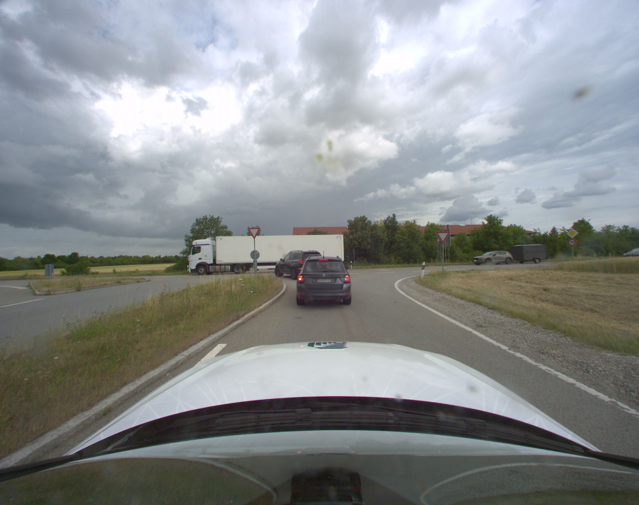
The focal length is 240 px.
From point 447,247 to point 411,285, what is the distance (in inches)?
1305

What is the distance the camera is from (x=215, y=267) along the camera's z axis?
25.1 meters

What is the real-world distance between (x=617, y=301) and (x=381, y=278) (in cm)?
900

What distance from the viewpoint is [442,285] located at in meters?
10.3

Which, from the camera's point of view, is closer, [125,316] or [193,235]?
[125,316]

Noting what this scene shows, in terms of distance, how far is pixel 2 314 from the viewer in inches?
282

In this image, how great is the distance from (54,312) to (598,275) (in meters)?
23.5

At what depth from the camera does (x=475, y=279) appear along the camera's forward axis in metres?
13.0

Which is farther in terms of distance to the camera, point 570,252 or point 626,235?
point 626,235

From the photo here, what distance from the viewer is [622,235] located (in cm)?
4560

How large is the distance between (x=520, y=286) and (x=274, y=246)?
68.4ft

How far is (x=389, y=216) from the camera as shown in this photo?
159ft

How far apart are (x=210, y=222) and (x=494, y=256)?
127ft

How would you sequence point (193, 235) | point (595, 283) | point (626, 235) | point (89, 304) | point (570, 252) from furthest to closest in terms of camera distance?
point (626, 235)
point (570, 252)
point (193, 235)
point (595, 283)
point (89, 304)

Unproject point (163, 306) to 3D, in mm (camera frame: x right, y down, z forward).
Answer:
(-4333, 1480, 6461)

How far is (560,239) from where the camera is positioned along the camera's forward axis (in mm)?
44258

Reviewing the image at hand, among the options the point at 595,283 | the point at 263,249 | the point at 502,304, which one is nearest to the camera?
the point at 502,304

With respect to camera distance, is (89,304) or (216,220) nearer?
(89,304)

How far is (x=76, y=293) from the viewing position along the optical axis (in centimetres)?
1146

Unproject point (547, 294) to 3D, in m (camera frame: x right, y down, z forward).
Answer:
(7.65, 1.47, 8.18)

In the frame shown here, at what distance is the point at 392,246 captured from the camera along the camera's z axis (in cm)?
4166

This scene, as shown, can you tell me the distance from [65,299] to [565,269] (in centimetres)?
2746

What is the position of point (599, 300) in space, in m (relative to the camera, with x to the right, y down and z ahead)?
(8.40, 1.50, 7.30)
